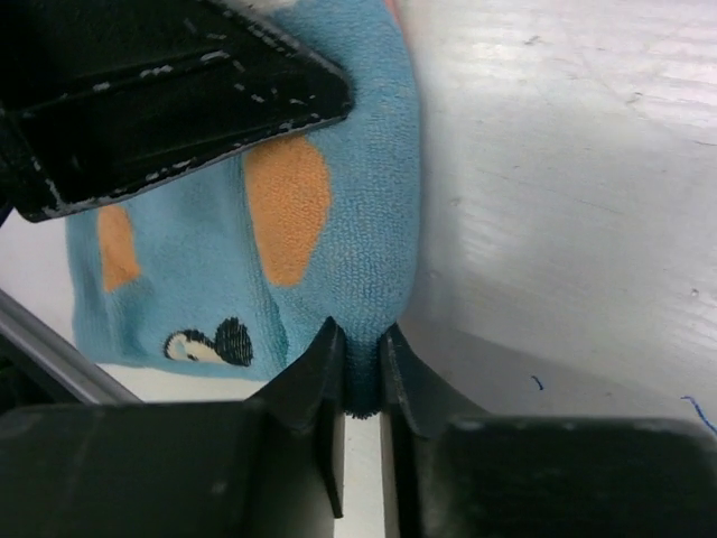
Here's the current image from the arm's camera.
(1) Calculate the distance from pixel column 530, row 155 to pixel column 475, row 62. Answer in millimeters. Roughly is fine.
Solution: 31 mm
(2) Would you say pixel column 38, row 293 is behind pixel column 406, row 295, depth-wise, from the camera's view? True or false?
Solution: True
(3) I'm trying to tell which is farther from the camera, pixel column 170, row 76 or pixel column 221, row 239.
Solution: Pixel column 221, row 239
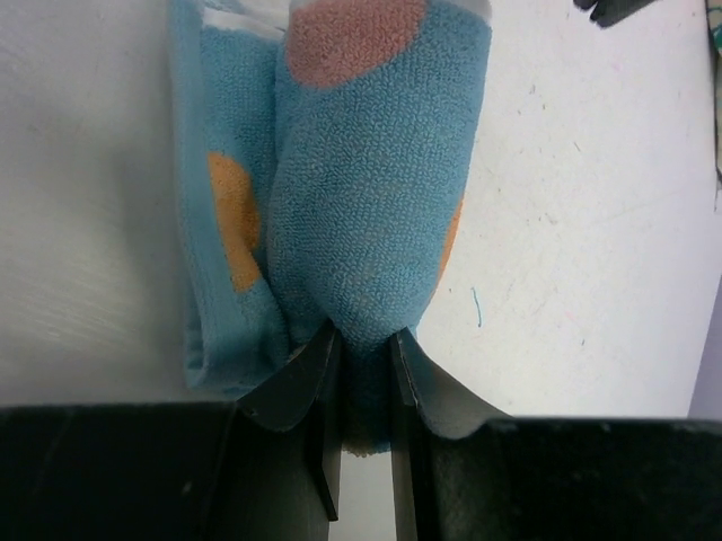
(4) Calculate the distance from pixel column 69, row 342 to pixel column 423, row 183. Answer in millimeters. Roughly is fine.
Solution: 112 mm
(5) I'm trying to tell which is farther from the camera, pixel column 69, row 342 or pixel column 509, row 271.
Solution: Pixel column 509, row 271
